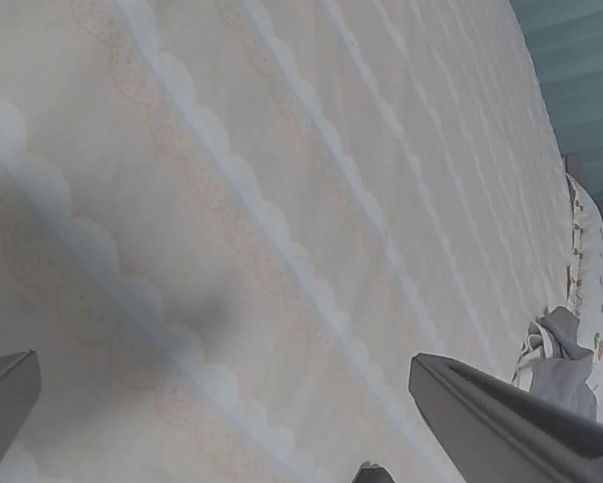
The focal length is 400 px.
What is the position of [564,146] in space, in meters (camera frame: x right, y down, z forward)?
(1.089, -0.339, 1.519)

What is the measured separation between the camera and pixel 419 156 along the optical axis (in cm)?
34.2

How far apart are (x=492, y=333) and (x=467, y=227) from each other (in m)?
0.15

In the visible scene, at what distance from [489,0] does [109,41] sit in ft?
2.69

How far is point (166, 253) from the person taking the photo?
160mm

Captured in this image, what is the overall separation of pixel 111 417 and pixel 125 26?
158 mm

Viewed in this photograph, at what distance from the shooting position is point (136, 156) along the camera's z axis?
14.9cm

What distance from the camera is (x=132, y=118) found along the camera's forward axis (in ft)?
0.48

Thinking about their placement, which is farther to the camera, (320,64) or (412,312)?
(412,312)

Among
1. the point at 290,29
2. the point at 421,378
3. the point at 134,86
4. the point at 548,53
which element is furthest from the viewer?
the point at 548,53

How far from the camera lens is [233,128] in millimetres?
187

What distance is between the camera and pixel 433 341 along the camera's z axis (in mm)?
354

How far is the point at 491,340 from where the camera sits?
489 mm

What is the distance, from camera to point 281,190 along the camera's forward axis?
211mm

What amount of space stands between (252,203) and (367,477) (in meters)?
0.21

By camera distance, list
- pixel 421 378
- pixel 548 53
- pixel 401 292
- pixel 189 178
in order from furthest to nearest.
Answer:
pixel 548 53, pixel 401 292, pixel 189 178, pixel 421 378

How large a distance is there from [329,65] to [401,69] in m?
0.11

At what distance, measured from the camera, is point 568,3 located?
1121 mm

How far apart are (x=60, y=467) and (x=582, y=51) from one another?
1704 millimetres

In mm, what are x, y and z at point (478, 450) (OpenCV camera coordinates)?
(37, 43, 78)

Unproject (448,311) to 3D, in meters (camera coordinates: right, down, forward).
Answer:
(0.137, 0.066, 0.380)

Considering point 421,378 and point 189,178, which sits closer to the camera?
point 421,378

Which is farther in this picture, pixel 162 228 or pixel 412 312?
pixel 412 312
